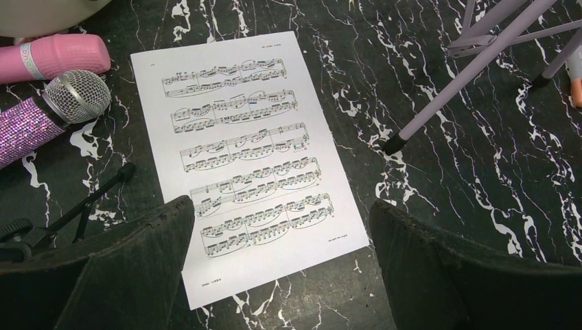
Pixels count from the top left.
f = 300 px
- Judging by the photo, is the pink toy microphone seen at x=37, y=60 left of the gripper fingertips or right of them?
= left
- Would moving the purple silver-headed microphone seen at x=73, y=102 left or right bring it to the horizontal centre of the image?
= right
